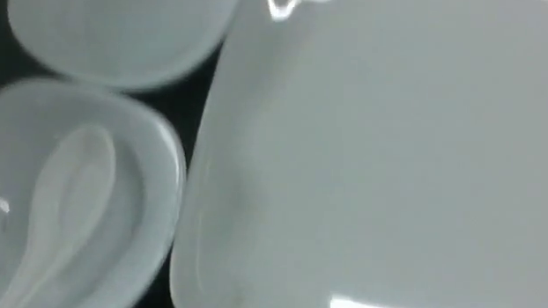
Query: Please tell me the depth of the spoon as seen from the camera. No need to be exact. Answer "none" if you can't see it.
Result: The distance between the lens and the spoon is 43 cm.
